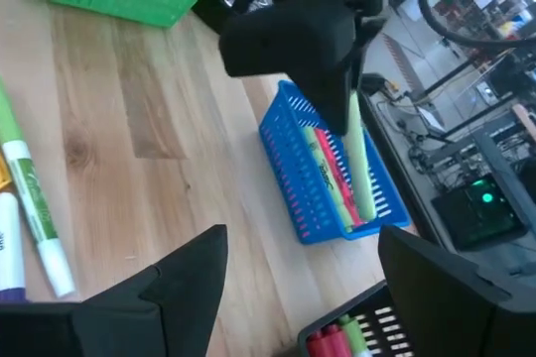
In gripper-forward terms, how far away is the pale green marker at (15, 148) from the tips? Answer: about 72 millimetres
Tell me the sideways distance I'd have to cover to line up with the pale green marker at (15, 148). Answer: 151 millimetres to the left
